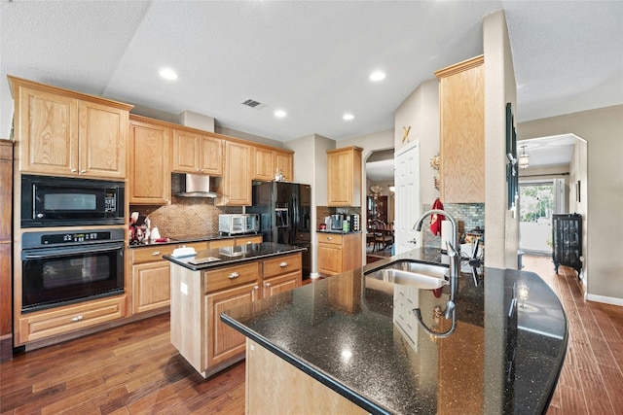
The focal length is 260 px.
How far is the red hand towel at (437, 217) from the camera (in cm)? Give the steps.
Edge pixels: (440, 199), (434, 236)
Physical span ~ 35.3 cm
Apparent span = sqrt((440 - 434)**2 + (236 - 199)**2) = 37 px
Distance = focal length * physical span / apparent span = 260 * 35.3 / 37 = 248.1 cm
